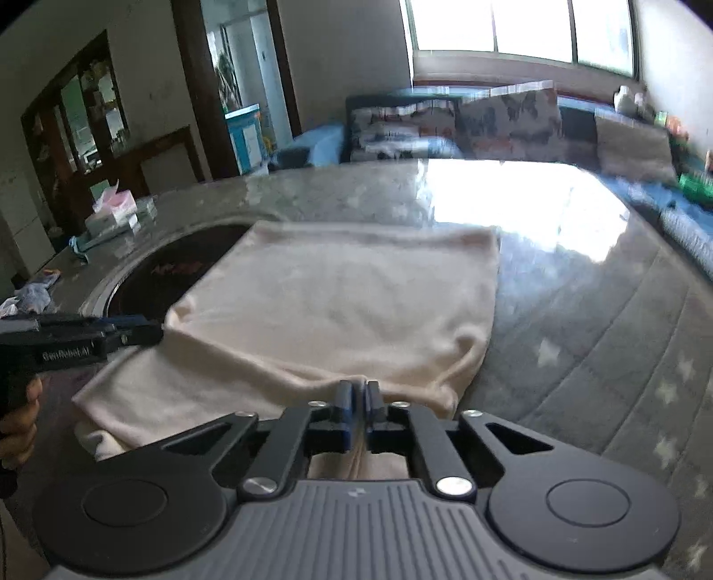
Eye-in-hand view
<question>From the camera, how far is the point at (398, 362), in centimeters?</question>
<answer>Depth: 20.6 cm.</answer>
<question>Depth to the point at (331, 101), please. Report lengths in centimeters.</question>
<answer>I'd say 186.8 cm.</answer>
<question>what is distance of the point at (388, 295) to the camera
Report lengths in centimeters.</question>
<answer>Maybe 26.2 cm.</answer>
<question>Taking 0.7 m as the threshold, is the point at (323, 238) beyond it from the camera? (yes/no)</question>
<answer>no</answer>
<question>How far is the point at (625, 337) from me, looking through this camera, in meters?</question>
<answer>The point at (625, 337) sits about 0.196 m away.</answer>
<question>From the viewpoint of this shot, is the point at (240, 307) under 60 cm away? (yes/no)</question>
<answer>yes</answer>
